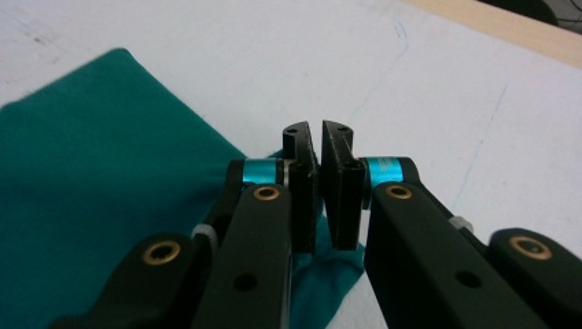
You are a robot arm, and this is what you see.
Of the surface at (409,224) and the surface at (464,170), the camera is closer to the surface at (409,224).
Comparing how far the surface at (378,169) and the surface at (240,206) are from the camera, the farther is the surface at (378,169).
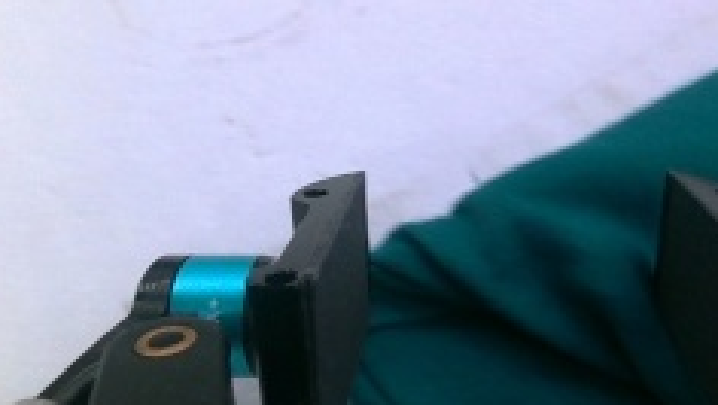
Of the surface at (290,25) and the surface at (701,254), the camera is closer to the surface at (701,254).
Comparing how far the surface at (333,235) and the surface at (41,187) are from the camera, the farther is the surface at (41,187).
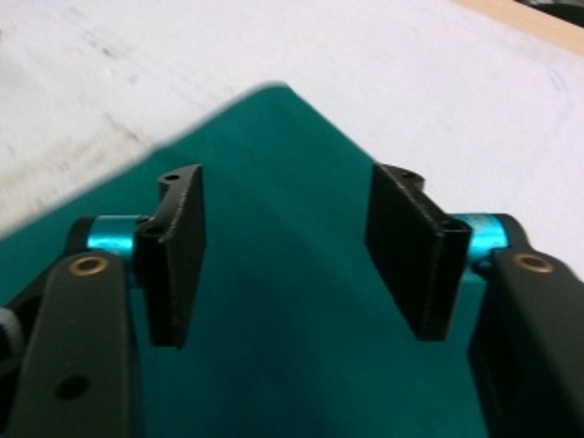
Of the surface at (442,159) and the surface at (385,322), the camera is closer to the surface at (385,322).
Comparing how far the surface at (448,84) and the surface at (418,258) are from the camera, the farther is the surface at (448,84).
